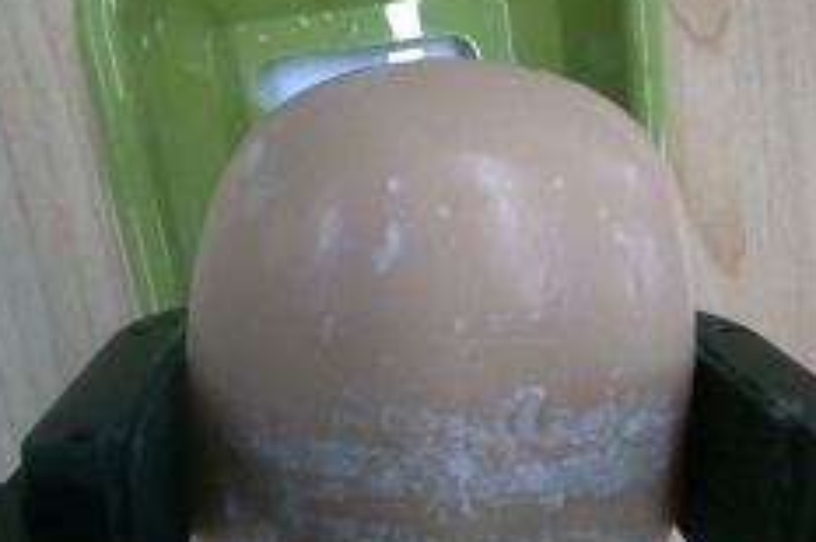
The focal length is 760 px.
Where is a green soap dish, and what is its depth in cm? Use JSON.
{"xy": [232, 8], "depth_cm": 12.7}
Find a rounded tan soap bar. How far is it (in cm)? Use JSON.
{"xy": [439, 365], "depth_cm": 6.6}
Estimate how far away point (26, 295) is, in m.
0.153
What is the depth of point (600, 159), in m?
0.068
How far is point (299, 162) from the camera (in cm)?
6.9
